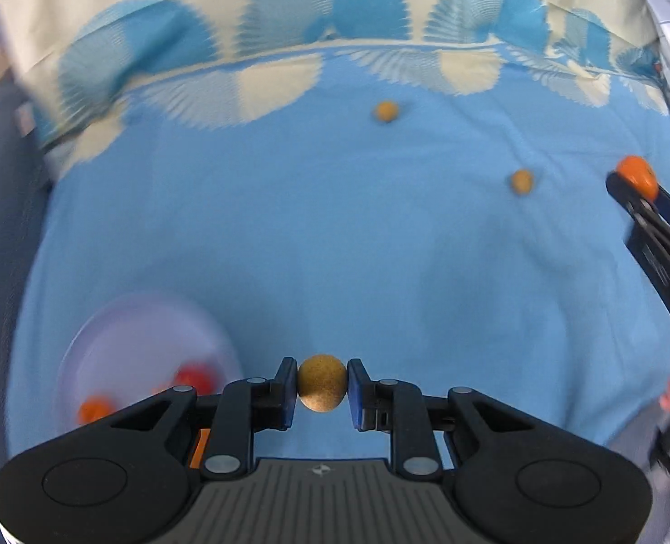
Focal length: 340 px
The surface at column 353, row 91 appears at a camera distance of 39.0 cm.
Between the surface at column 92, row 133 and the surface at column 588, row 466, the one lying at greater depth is the surface at column 92, row 133.
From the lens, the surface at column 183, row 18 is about 32.0 cm away.
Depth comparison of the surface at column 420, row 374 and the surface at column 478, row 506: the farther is the surface at column 420, row 374.
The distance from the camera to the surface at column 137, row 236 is 31.2 cm.
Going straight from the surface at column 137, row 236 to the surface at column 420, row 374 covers 30.7 cm.
